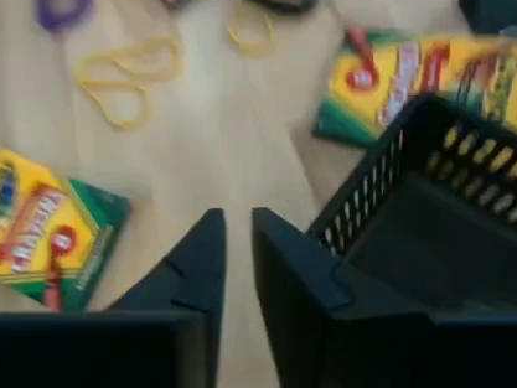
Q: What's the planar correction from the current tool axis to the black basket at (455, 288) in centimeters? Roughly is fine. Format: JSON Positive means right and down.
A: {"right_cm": 11, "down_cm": 6}
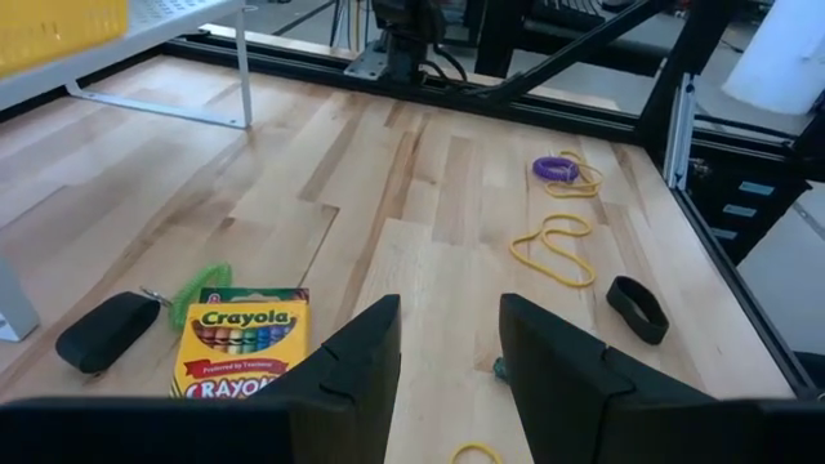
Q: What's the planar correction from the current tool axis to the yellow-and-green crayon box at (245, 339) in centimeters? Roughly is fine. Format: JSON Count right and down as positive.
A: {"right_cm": -11, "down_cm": 9}
